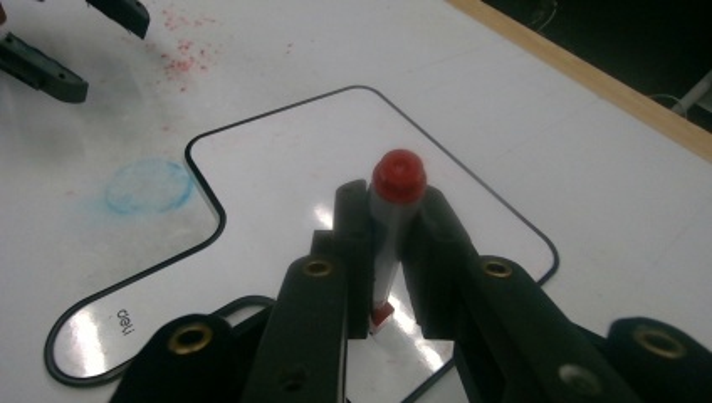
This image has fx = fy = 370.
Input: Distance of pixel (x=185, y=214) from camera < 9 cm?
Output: No.
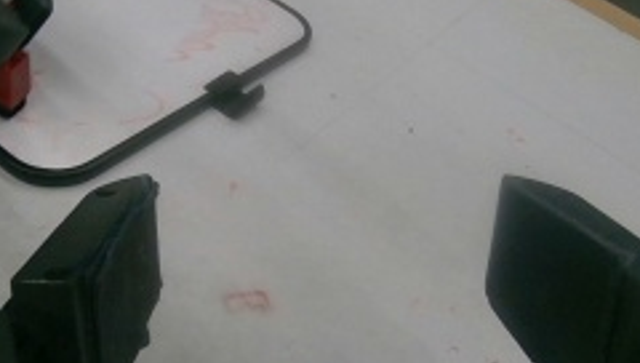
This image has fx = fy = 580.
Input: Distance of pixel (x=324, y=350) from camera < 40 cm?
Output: Yes.
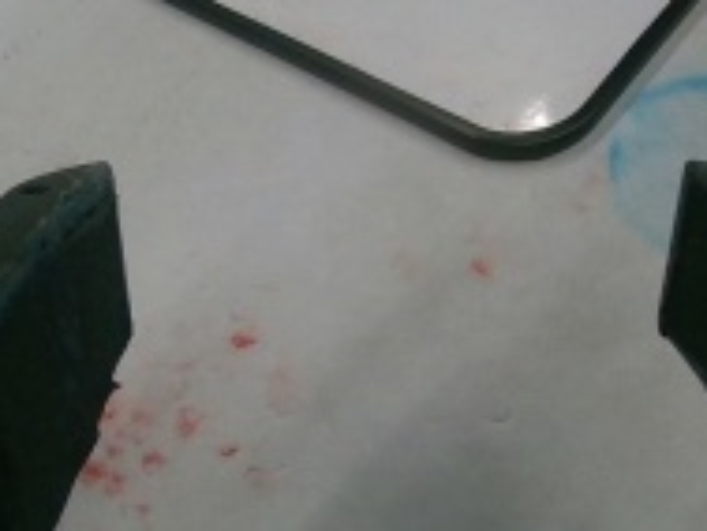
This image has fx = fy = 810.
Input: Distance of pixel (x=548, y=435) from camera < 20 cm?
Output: Yes.
